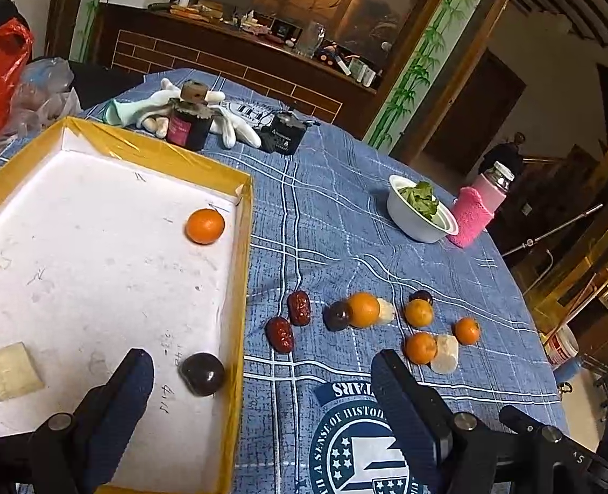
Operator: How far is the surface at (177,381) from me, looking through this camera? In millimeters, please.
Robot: 198 millimeters
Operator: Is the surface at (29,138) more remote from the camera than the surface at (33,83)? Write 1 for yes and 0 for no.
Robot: 0
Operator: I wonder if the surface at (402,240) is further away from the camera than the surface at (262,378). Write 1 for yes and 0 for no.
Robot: 1
